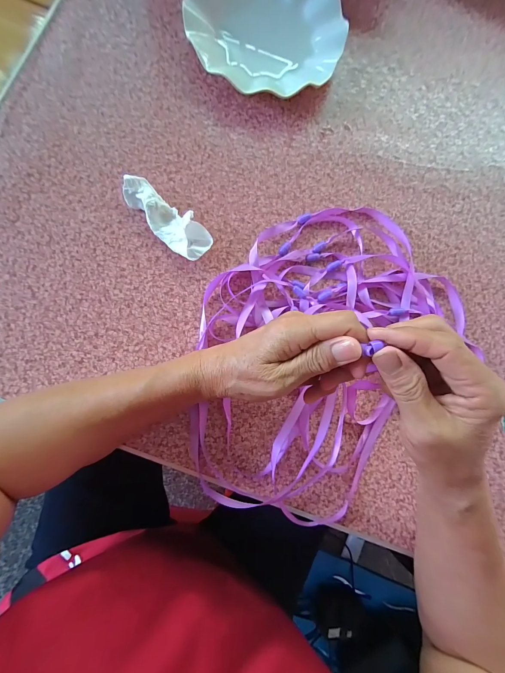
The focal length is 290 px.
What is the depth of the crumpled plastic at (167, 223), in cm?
30.3
